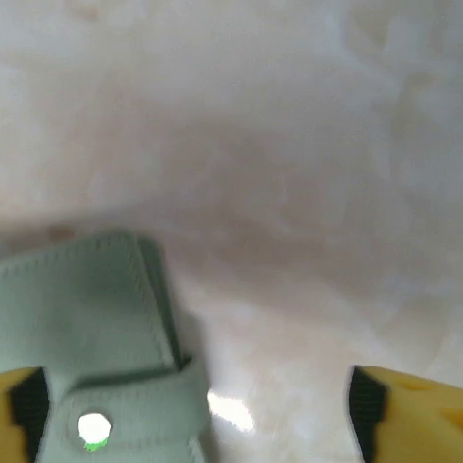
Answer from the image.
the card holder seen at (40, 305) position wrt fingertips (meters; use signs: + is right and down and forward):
-0.05, +0.00, +0.03
